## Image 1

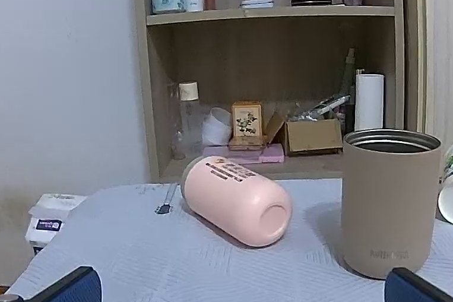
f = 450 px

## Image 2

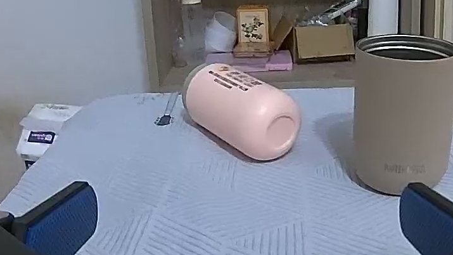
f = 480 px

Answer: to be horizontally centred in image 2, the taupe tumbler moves left.
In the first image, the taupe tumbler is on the right.
